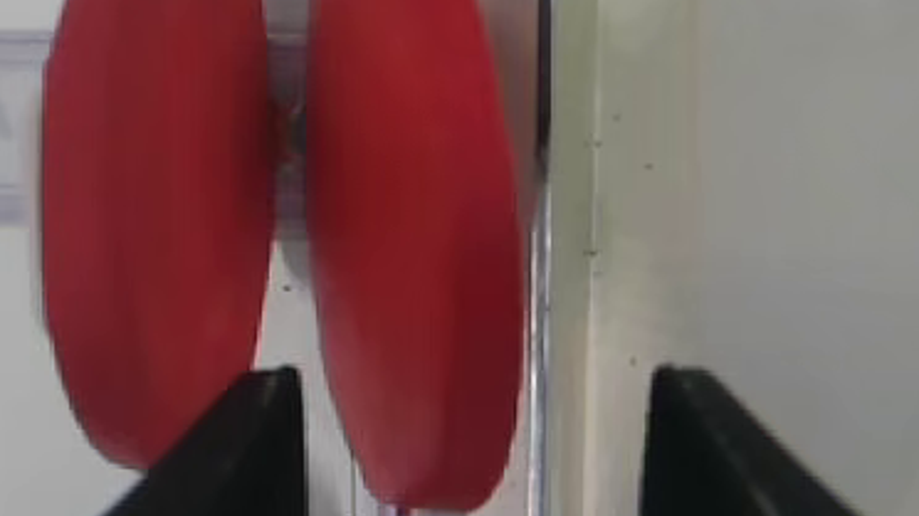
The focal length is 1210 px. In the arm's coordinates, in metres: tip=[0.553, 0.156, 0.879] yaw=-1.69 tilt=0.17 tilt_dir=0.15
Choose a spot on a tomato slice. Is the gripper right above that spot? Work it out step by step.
Tomato slice: pixel (411, 216)
Spot straight below the gripper: (481, 355)
Gap right in the image ≈ -0.008 m
Gap up in the image ≈ 0.015 m
Image right, in the arm's axes = (cos(yaw), sin(yaw)) = (cos(-1.69), sin(-1.69)) = (-0.119, -0.993)
Image up, in the arm's axes = (-sin(yaw), cos(yaw)) = (0.993, -0.119)
Move = gap right × image right + gap up × image up = -0.008 × (-0.119, -0.993) + 0.015 × (0.993, -0.119) = (0.016, 0.006) m
Goal = tip + move = (0.553, 0.156) + (0.016, 0.006) = (0.569, 0.162) m
Length of the move = √(0.016² + 0.006²) = 0.017 m
Lined up (within 0.02 m)? 0.017 < 0.02, so yes
